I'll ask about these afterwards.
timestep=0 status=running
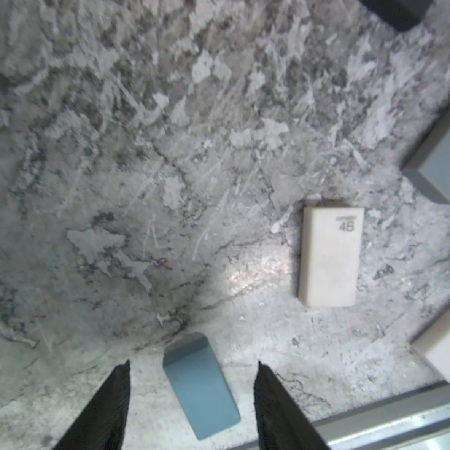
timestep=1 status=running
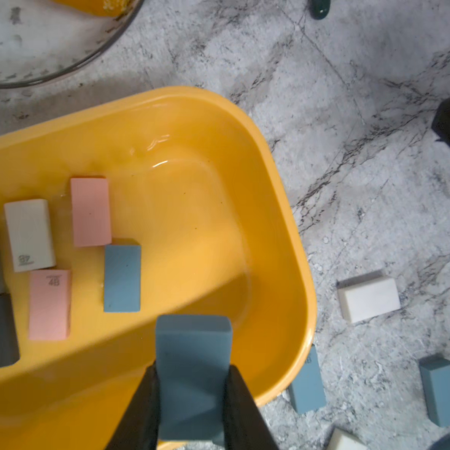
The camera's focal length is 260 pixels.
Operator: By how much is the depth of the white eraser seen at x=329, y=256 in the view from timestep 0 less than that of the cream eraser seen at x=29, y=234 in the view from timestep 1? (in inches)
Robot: 2.0 in.
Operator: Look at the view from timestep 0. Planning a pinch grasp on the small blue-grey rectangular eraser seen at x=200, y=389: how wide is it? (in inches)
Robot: 1.0 in.
